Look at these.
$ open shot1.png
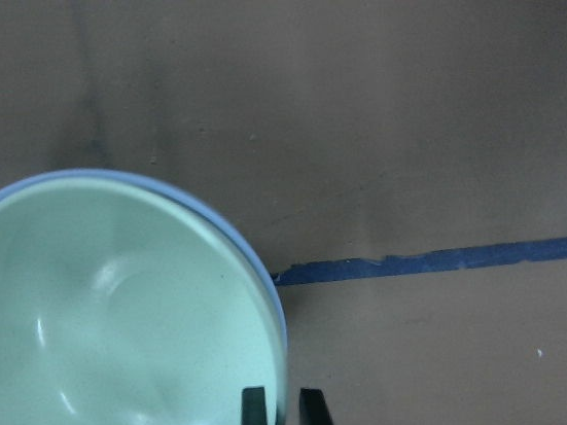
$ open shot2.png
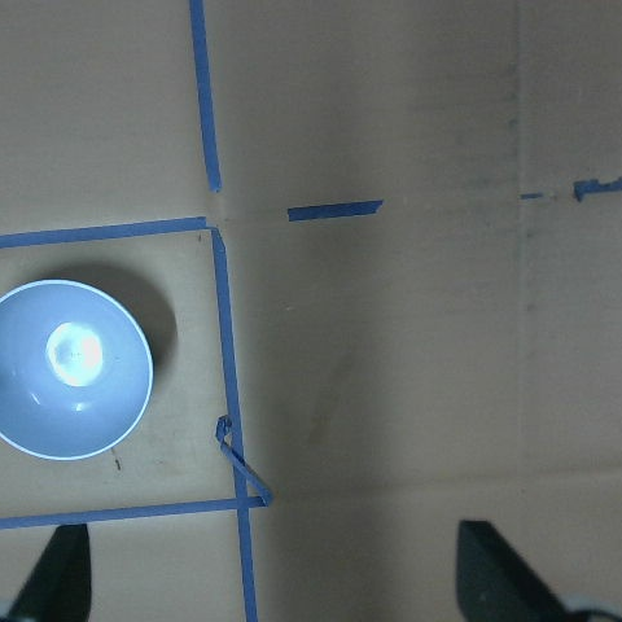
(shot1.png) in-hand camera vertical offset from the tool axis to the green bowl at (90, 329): up 0.016 m
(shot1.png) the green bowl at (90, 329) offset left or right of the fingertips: left 0.083 m
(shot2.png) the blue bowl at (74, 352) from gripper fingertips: 0.359 m
